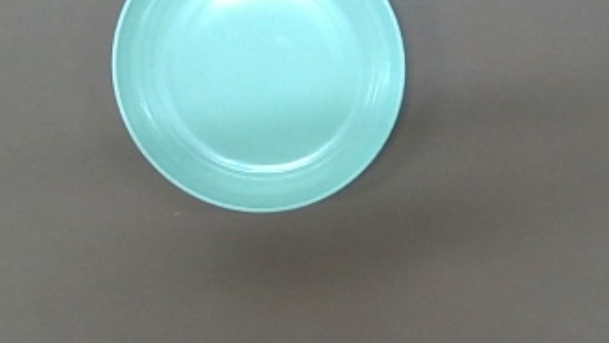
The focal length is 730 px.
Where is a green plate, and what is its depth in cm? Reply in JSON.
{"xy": [261, 64], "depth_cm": 50.8}
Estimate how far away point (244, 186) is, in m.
0.51
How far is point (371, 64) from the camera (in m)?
0.50
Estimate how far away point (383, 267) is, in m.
0.54
